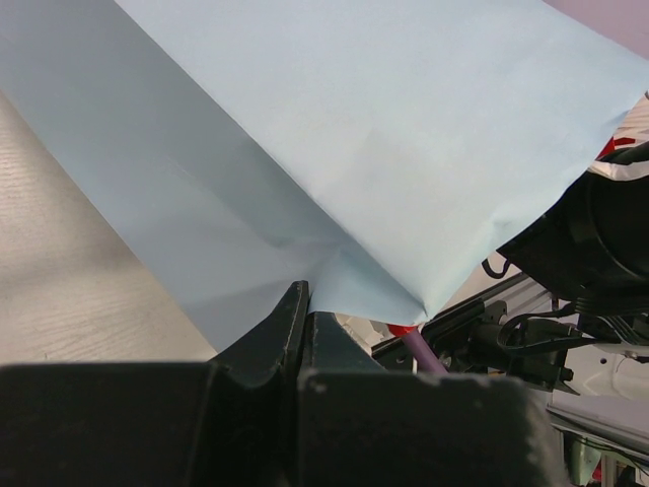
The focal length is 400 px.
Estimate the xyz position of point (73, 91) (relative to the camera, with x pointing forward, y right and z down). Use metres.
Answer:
(0.223, -0.141, -0.089)

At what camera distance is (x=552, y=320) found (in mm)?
513

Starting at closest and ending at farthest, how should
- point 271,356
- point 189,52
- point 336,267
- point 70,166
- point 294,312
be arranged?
point 271,356, point 294,312, point 336,267, point 189,52, point 70,166

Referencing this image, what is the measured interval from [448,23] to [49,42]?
214mm

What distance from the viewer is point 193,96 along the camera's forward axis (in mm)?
163

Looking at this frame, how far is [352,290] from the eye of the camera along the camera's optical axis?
0.12 m

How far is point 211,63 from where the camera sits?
0.15 metres

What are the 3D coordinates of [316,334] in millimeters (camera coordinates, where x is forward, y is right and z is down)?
(95, -1, 21)

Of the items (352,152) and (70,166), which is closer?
(352,152)

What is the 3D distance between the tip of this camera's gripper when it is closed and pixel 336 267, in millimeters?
23

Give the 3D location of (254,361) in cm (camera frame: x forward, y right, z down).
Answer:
(7.8, -1.3, 2.2)

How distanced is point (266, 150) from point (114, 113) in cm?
12.4

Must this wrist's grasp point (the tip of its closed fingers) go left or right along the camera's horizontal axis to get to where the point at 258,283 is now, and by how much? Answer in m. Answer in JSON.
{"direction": "left", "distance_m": 0.022}

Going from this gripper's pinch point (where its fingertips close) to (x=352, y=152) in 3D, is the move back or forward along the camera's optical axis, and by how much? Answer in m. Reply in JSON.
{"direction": "back", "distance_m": 0.020}

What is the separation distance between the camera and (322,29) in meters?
0.15

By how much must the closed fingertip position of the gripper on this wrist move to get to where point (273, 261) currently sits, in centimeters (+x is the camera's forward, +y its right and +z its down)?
(1.1, -1.5, -1.2)

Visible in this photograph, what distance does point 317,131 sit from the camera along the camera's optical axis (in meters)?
0.13

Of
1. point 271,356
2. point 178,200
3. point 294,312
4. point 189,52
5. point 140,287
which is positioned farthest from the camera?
point 140,287

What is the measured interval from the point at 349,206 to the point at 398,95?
0.04 m

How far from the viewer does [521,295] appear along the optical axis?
70.3 cm

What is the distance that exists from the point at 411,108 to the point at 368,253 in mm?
53

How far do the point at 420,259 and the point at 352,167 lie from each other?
0.04 metres

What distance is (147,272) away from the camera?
0.29 metres

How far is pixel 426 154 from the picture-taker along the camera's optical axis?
0.418 feet

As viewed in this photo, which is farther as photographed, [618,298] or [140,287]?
[140,287]

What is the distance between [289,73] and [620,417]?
2.925 ft

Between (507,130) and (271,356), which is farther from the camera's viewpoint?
(507,130)
